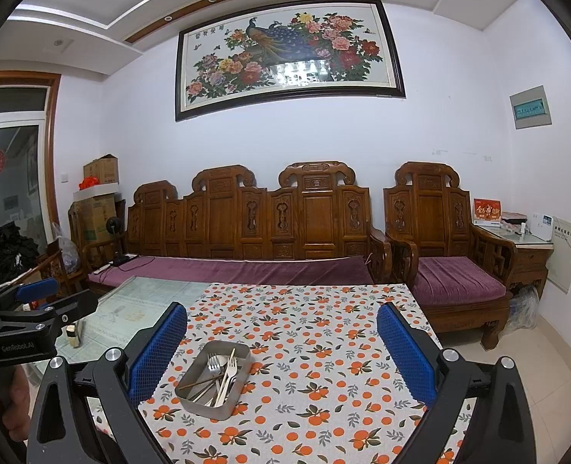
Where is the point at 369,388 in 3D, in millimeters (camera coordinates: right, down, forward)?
(189, 345, 414)

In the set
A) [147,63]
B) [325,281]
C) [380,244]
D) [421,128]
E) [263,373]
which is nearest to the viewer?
[263,373]

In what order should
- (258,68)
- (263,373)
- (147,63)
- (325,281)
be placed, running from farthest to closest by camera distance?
(147,63) → (258,68) → (325,281) → (263,373)

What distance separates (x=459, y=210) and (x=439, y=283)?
2.412 feet

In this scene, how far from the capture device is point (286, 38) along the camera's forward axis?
1.36 metres

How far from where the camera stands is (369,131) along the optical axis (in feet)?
4.75

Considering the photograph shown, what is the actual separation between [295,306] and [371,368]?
1.236 ft

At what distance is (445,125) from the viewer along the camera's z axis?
51.24 inches

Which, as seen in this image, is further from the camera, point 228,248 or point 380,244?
point 228,248

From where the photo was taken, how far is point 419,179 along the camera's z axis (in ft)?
4.61

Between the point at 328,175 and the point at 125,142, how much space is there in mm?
1986

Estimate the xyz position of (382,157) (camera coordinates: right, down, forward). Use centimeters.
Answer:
(66.4, -51.4, 146.7)

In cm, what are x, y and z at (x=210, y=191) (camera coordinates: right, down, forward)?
(-57.1, -31.0, 171.9)

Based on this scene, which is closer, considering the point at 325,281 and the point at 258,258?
the point at 325,281

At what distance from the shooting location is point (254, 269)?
1436mm

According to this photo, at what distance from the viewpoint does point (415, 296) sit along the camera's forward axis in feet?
3.08

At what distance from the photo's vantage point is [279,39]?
1373 millimetres

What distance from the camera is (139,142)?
1.81 m

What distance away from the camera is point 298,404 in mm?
395

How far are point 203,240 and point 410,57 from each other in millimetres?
2176

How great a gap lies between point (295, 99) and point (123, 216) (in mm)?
1904

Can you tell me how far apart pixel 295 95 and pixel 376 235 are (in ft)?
3.63

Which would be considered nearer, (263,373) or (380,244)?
(263,373)
